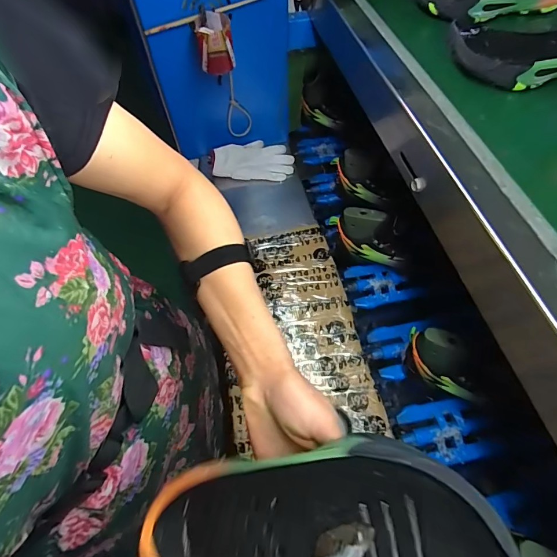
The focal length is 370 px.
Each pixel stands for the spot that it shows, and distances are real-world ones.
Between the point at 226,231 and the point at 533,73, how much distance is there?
0.406 meters

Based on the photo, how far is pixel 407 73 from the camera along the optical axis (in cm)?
45.9

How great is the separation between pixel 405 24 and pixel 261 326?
56.0 centimetres

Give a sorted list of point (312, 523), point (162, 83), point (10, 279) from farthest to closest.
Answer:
point (162, 83)
point (312, 523)
point (10, 279)

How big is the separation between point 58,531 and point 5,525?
13.3cm

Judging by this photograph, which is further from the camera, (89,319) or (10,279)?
(89,319)

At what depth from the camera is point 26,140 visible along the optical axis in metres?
0.190

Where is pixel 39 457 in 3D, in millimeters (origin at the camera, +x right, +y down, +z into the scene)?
(-148, 108, 240)

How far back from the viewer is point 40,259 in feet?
0.676

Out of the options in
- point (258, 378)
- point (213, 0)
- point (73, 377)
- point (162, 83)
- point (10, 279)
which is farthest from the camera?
point (162, 83)

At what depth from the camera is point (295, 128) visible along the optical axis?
0.971m

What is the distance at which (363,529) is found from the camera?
0.856ft

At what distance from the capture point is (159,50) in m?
0.699

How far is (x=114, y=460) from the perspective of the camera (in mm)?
369

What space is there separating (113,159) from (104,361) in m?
0.150

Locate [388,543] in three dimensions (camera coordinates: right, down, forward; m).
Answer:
(0.069, 0.164, 0.257)

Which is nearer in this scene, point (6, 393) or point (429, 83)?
point (6, 393)

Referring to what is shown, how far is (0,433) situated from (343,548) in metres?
0.210

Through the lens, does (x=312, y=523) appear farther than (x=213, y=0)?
No

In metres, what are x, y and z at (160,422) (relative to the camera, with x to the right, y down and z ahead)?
(-0.127, 0.151, 0.415)

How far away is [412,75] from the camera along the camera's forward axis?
1.488ft

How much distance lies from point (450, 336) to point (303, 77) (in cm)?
66.6

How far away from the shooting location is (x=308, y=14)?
68.8 cm
